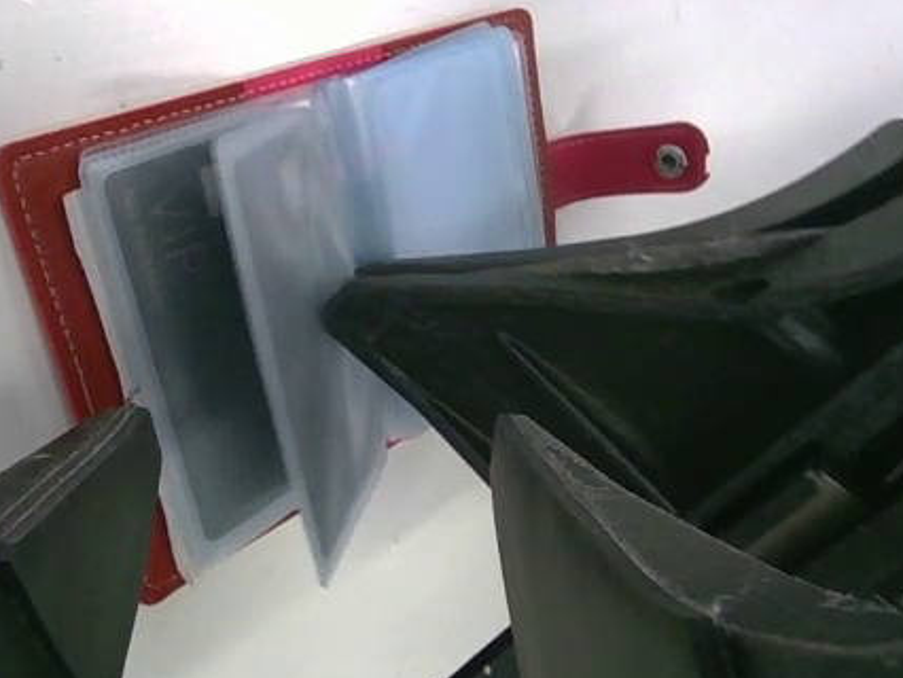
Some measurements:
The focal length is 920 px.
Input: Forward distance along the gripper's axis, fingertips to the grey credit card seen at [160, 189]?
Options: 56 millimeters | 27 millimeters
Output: 56 millimeters
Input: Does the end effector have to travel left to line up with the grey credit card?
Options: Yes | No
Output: Yes
